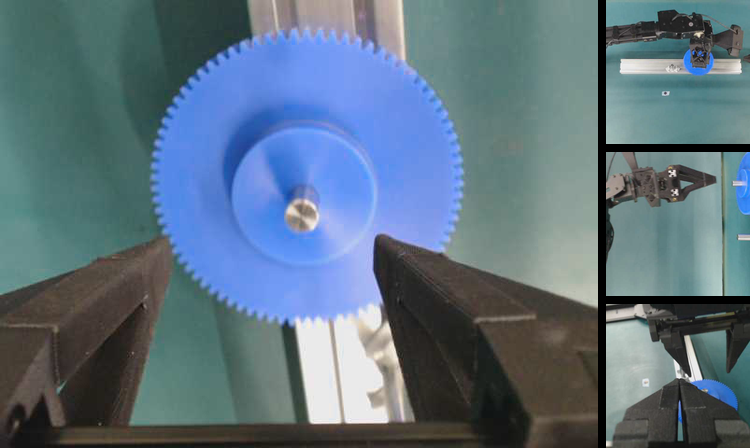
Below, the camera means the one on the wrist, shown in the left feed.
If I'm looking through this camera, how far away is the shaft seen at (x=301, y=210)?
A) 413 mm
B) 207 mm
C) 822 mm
B)
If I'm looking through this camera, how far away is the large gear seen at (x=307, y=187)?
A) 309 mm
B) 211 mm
B)
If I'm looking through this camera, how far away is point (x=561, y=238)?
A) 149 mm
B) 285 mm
B)
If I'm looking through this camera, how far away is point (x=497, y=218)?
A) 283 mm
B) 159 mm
A)
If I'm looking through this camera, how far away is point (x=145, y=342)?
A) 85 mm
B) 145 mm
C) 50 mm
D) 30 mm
B)
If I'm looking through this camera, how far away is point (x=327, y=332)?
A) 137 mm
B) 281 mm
B)
